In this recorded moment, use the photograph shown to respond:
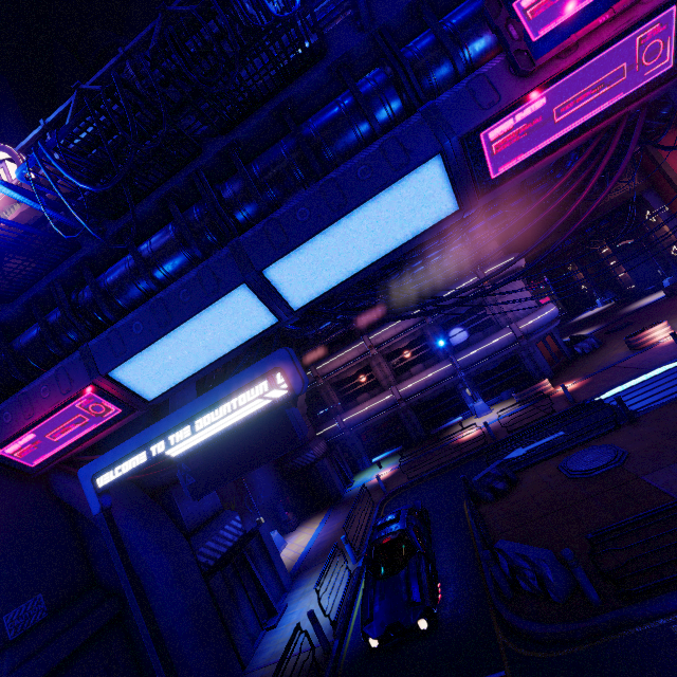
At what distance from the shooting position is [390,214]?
7504 mm

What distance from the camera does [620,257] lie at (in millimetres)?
38125

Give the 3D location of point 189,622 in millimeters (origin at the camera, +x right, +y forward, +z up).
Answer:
(-4325, 9852, -8266)

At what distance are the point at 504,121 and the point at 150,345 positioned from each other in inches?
366

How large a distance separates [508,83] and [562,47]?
907 mm

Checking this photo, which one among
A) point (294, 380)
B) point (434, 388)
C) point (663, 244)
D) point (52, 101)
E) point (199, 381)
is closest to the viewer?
point (294, 380)

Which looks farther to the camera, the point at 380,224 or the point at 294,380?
the point at 380,224

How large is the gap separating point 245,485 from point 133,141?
61.4 feet

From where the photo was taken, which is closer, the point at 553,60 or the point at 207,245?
the point at 553,60

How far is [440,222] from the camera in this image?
7.70m

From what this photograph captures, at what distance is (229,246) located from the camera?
7879 mm

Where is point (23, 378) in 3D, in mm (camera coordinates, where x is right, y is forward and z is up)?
(-8876, 9547, -1119)

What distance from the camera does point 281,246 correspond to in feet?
24.8

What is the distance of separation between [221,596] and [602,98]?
16726 millimetres

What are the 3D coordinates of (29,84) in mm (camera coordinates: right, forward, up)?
(-32649, 35719, 26845)

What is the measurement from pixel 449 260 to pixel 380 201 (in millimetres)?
17493

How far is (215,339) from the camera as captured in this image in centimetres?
870

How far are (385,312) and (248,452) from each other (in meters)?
4.34

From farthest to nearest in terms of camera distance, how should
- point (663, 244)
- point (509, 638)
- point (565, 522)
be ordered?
point (663, 244), point (565, 522), point (509, 638)

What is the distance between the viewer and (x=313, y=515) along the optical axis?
22.4 m

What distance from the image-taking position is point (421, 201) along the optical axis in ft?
24.4

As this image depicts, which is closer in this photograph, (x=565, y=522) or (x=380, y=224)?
(x=380, y=224)

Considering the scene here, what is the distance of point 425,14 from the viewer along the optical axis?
6.91 m
